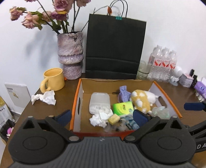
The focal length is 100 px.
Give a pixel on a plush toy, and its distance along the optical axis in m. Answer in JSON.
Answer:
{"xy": [141, 100], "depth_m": 0.303}

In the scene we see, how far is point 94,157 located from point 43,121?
0.07 metres

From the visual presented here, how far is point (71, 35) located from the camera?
35.5 cm

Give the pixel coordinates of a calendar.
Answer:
(18,95)

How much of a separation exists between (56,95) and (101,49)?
28.2 centimetres

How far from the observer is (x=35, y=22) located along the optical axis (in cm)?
23.1

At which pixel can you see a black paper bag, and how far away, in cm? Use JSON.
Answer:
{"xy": [114, 51], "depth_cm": 40.7}

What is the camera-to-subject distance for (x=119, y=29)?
0.35 meters

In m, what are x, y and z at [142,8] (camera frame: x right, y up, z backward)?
(0.219, 0.421, -0.360)

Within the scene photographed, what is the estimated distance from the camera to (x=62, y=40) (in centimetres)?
36.5

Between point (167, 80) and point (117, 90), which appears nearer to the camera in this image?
point (117, 90)

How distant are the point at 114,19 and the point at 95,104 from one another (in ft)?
1.14

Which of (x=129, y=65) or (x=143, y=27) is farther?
(x=129, y=65)

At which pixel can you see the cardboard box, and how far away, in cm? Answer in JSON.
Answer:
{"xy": [77, 103], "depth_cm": 27.4}

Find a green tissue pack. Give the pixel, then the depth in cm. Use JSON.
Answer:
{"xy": [123, 108], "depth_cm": 30.5}

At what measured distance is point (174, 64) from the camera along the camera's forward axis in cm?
47.6

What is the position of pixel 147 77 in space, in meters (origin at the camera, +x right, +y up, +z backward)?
(0.279, 0.057, -0.552)

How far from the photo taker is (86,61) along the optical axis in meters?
0.43

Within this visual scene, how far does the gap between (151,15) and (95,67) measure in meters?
0.44

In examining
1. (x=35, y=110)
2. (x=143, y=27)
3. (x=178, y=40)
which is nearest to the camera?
(x=35, y=110)

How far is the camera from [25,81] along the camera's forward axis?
2.081 feet

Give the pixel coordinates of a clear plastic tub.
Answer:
[99,102]

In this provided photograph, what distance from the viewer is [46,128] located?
0.08 metres
